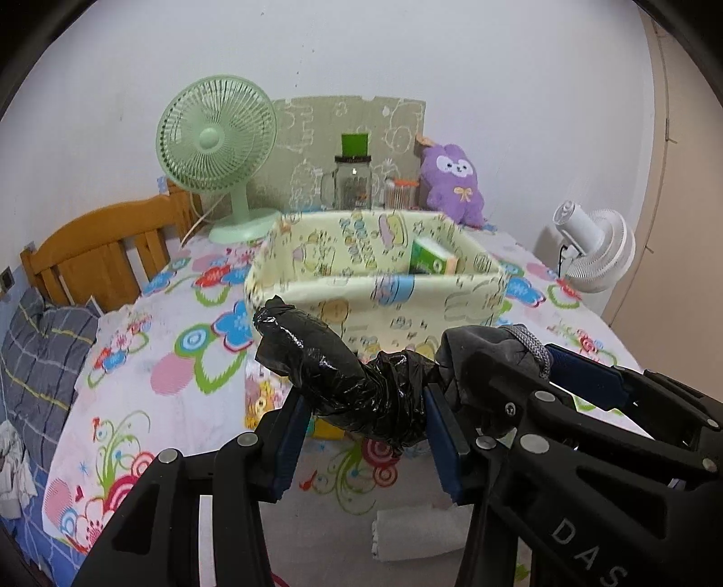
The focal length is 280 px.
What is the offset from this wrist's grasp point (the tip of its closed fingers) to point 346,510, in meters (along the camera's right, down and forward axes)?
(-0.011, 0.091, 0.016)

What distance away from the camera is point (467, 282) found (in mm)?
184

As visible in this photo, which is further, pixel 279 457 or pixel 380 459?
pixel 380 459

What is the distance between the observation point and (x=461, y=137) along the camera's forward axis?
0.565 metres

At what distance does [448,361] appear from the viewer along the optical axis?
4.76 inches

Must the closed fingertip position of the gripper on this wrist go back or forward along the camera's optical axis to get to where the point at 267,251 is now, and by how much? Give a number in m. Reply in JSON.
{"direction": "forward", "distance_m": 0.089}

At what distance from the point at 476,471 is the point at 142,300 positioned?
46.2 centimetres

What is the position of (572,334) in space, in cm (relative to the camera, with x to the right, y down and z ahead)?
(26.3, 2.4, 27.9)

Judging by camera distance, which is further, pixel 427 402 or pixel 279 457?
pixel 427 402

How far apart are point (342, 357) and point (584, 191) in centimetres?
105.9

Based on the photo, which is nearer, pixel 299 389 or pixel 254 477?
pixel 254 477

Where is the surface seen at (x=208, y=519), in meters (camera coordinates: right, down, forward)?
(-0.106, 0.138, 0.128)

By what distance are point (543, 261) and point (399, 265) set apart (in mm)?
789

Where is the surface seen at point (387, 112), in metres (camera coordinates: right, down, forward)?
(0.052, -0.470, 0.517)

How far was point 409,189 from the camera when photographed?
55.0 centimetres

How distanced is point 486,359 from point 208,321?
30.3 centimetres

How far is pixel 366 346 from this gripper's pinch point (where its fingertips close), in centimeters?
8.1

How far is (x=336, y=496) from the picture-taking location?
6.09 inches

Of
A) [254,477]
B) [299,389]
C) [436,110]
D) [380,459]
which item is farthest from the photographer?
[436,110]

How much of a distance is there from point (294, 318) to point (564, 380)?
130mm

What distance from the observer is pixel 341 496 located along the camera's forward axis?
155 mm

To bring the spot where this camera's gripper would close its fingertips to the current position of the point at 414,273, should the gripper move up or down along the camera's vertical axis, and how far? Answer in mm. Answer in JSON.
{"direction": "up", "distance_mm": 79}

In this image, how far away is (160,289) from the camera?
351 millimetres

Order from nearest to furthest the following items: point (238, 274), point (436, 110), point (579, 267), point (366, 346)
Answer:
1. point (366, 346)
2. point (238, 274)
3. point (436, 110)
4. point (579, 267)

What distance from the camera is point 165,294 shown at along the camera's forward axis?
1.121ft

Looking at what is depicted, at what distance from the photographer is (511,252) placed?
1.514 feet

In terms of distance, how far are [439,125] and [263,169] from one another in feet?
1.435
